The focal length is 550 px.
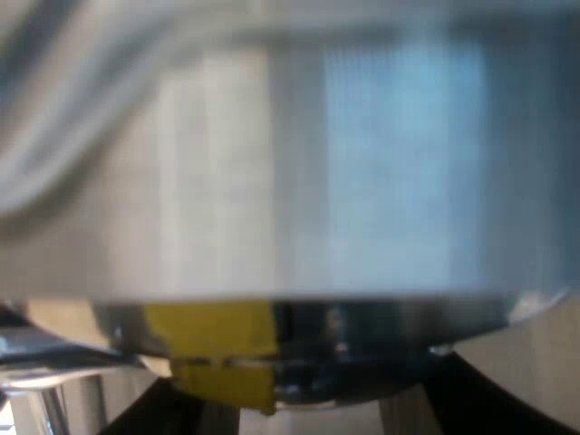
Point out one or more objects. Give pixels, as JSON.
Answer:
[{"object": "yellow strip", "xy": [217, 349]}]

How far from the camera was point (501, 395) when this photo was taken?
73mm

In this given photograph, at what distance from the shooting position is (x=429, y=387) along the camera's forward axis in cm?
7.9

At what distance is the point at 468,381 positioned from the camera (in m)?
0.078
